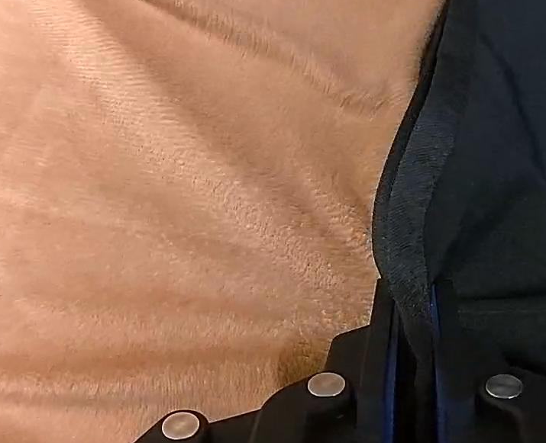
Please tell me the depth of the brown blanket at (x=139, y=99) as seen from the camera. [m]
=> 0.161
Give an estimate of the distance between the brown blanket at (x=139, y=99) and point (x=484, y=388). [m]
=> 0.142
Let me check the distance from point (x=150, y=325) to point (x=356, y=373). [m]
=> 0.077
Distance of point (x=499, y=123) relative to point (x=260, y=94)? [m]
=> 0.083
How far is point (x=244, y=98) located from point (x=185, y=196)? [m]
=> 0.039
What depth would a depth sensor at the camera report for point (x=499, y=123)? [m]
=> 0.143
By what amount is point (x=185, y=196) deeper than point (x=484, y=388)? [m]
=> 0.079
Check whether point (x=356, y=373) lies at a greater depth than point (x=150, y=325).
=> No.
